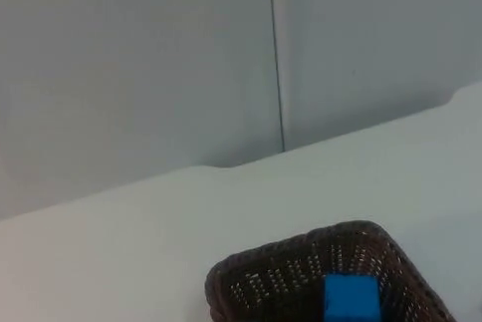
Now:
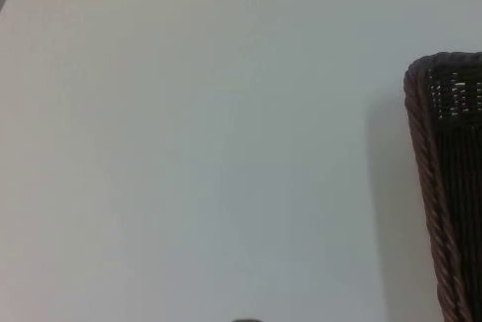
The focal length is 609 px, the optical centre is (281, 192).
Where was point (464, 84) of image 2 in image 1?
[258, 275]
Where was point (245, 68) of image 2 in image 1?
[60, 308]
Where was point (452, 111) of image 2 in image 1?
[256, 298]
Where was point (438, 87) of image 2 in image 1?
[237, 284]
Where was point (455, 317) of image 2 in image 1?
out of view
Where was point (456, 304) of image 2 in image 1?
out of view
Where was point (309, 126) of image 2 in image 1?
out of view
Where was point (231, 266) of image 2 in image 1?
out of view
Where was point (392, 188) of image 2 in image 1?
out of view
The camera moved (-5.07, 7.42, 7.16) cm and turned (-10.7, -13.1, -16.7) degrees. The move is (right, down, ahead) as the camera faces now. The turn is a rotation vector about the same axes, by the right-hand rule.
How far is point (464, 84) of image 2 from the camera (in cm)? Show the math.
Same point in image 1: (258, 275)
Lens distortion: small
With the camera's turn undone = (258, 275) rotated by (10.7, 13.1, 16.7) degrees = (390, 172)
Parallax in y = 172 - 84 = 88 px
Pixels from centre = 172 - 192 = -20 px
Depth = (focal length · move down - pixels from centre · move ahead) / parallax = (609 · 7.42 - (-20) · 7.16) / 88 = (4518.78 - (-143.2)) / 88 = 4661.98 / 88 = 53.0 cm
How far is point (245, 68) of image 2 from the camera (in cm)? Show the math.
Same point in image 1: (60, 308)
Lens distortion: small
With the camera's turn undone = (60, 308) rotated by (10.7, 13.1, 16.7) degrees = (202, 147)
Parallax in y = 147 - 68 = 79 px
Pixels from centre = 147 - 192 = -45 px
Depth = (focal length · move down - pixels from centre · move ahead) / parallax = (609 · 7.42 - (-45) · 7.16) / 79 = (4518.78 - (-322.2)) / 79 = 4840.98 / 79 = 61.3 cm
